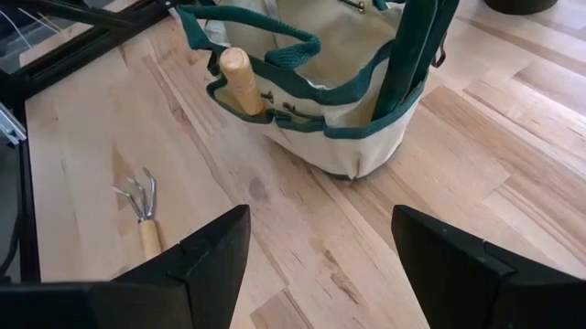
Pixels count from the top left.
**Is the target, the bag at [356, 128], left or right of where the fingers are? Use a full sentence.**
Relative to my fingers, the bag at [356, 128] is on my right.

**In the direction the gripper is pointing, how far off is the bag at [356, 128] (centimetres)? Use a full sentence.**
Along the gripper's pointing direction, the bag at [356, 128] lies ahead of the fingertips by 10.9 cm.

